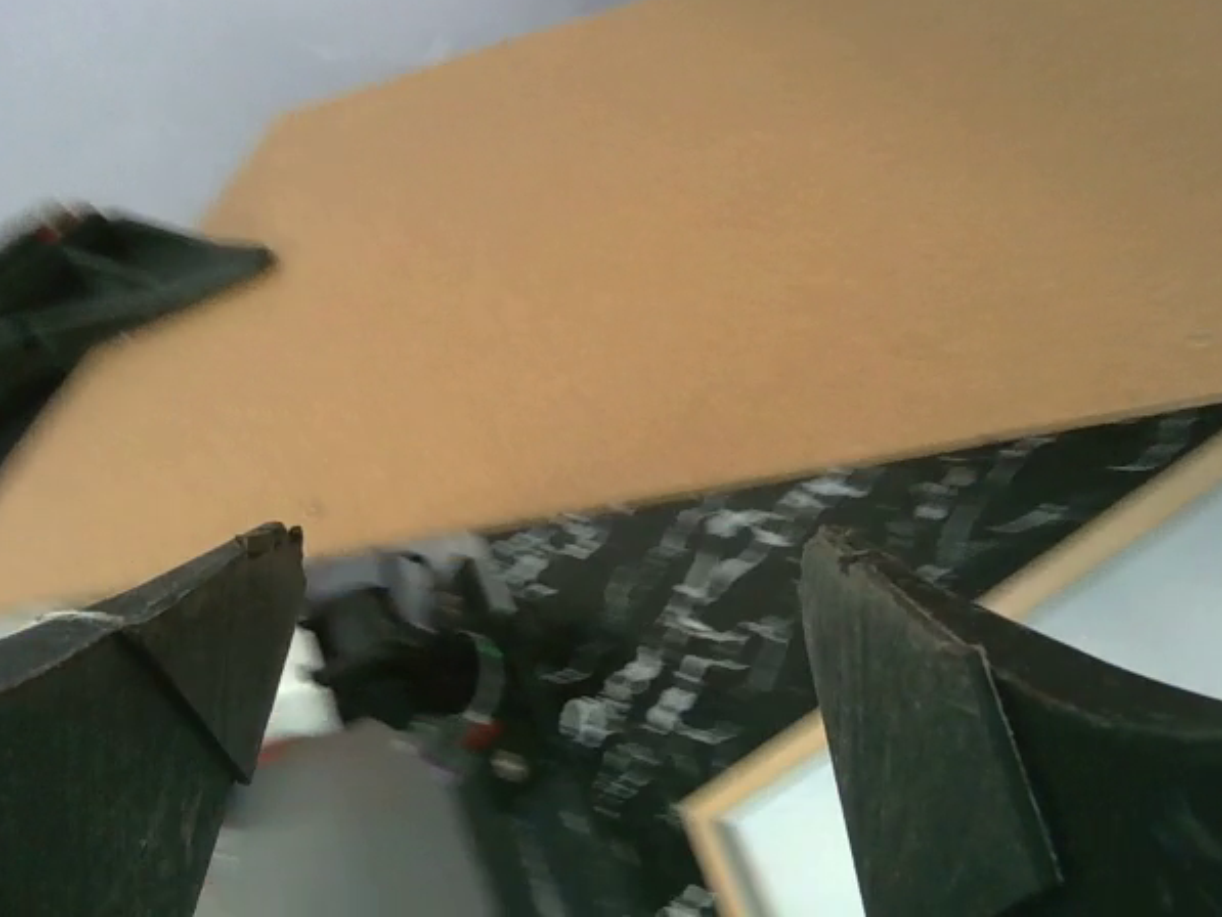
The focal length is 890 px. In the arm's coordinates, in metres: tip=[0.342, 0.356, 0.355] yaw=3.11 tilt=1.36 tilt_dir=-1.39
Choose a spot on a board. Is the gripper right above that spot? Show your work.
Board: pixel (787, 242)
Spot straight below the gripper: (1102, 694)
Offset right in the image ≈ 0.015 m, after correcting for the viewing angle (in raw pixels, the point is left of the landing spot)
Offset up in the image ≈ 0.086 m
Image right, in the arm's axes = (cos(yaw), sin(yaw)) = (cos(3.11), sin(3.11)) = (-1.000, 0.032)
Image up, in the arm's axes = (-sin(yaw), cos(yaw)) = (-0.032, -1.000)
Move = offset right · image right + offset up · image up = 0.015 · (-1.000, 0.032) + 0.086 · (-0.032, -1.000) = (-0.018, -0.086) m
New position = tip + move = (0.342, 0.356) + (-0.018, -0.086) = (0.324, 0.270) m
Length of the move = √((-0.018)² + (-0.086)²) = 0.088 m
Lined up (within 0.02 m)? 0.088 ≥ 0.02, so no
